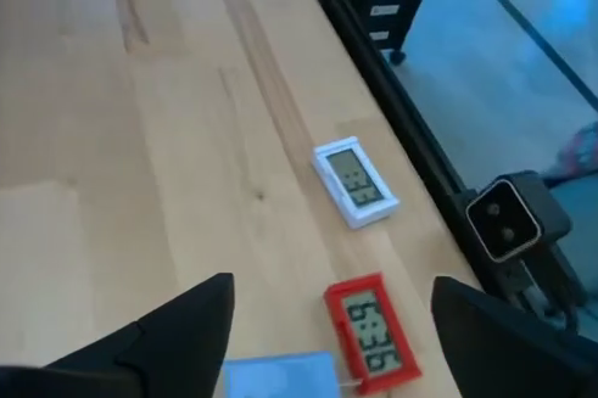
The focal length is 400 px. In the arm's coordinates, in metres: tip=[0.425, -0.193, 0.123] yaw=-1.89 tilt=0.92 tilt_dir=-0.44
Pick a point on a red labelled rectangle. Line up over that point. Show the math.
Red labelled rectangle: pixel (370, 331)
Spot straight below the gripper: (283, 369)
Offset right in the picture ≈ 0.051 m
Offset up in the picture ≈ 0.025 m
Picture right, in the arm's axes = (cos(yaw), sin(yaw)) = (cos(-1.89), sin(-1.89)) = (-0.314, -0.949)
Picture up, in the arm's axes = (-sin(yaw), cos(yaw)) = (0.949, -0.314)
Move = offset right × picture right + offset up × picture up = 0.051 × (-0.314, -0.949) + 0.025 × (0.949, -0.314) = (0.008, -0.056) m
Target = tip + move = (0.425, -0.193) + (0.008, -0.056) = (0.433, -0.249) m
Distance to move = √(0.008² + (-0.056)²) = 0.057 m
Lined up already (within 0.02 m)? 0.057 ≥ 0.02, so no
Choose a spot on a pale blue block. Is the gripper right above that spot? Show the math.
Pale blue block: pixel (281, 392)
Spot straight below the gripper: (283, 369)
Offset right in the picture ≈ -0.001 m
Offset up in the picture ≈ -0.011 m
Picture right, in the arm's axes = (cos(yaw), sin(yaw)) = (cos(-1.89), sin(-1.89)) = (-0.314, -0.949)
Picture up, in the arm's axes = (-sin(yaw), cos(yaw)) = (0.949, -0.314)
Move = offset right × picture right + offset up × picture up = -0.001 × (-0.314, -0.949) + (-0.011) × (0.949, -0.314) = (-0.010, 0.004) m
Target = tip + move = (0.425, -0.193) + (-0.010, 0.004) = (0.415, -0.189) m
Distance to move = √((-0.010)² + 0.004²) = 0.011 m
Lined up (within 0.02 m)? 0.011 < 0.02, so yes
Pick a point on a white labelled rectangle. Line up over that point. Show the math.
White labelled rectangle: pixel (355, 183)
Spot straight below the gripper: (283, 369)
Offset right in the picture ≈ 0.049 m
Offset up in the picture ≈ 0.127 m
Picture right, in the arm's axes = (cos(yaw), sin(yaw)) = (cos(-1.89), sin(-1.89)) = (-0.314, -0.949)
Picture up, in the arm's axes = (-sin(yaw), cos(yaw)) = (0.949, -0.314)
Move = offset right × picture right + offset up × picture up = 0.049 × (-0.314, -0.949) + 0.127 × (0.949, -0.314) = (0.105, -0.086) m
Target = tip + move = (0.425, -0.193) + (0.105, -0.086) = (0.530, -0.279) m
Distance to move = √(0.105² + (-0.086)²) = 0.136 m
Lined up already (within 0.02 m)? 0.136 ≥ 0.02, so no
